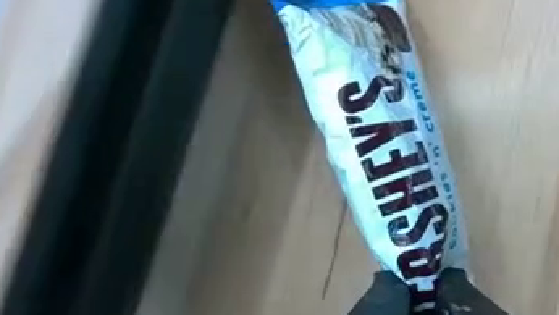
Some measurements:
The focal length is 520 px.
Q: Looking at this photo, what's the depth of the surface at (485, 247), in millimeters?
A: 117 millimeters
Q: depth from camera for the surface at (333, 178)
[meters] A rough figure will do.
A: 0.12 meters
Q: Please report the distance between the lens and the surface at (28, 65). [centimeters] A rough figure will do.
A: 11 centimeters
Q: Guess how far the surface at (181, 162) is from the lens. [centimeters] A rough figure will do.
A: 12 centimeters
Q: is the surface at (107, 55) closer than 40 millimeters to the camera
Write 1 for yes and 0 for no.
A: 0
